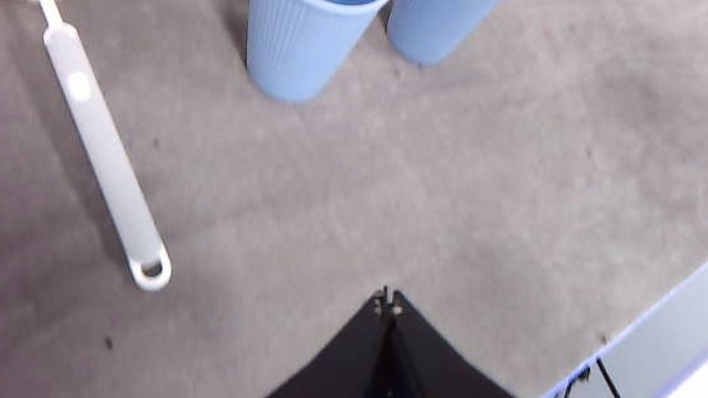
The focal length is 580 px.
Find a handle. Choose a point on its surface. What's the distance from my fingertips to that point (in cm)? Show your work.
Where the fingertips would meet: pixel (392, 333), depth ≈ 12.3 cm
Handle: pixel (145, 251), depth ≈ 32.2 cm
Forward = object depth − fingertip depth = 32.2 − 12.3 = 19.9 cm
Right of the fingertips ≈ -13.5 cm
Down from the fingertips ≈ 0.2 cm
Total distance = √(forward² + right² + down²) = √(19.9² + (-13.5)² + 0.2²) = 24.0 cm
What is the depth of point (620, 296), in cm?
44.5
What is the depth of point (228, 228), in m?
0.352
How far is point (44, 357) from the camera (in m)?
0.285
